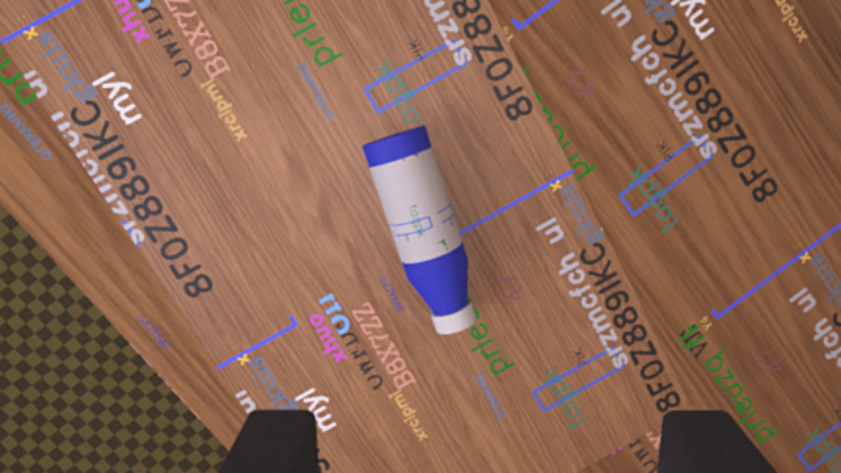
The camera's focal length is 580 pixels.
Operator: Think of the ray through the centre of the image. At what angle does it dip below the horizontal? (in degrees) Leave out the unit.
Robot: 78
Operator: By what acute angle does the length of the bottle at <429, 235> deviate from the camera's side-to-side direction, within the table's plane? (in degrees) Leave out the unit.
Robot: 72
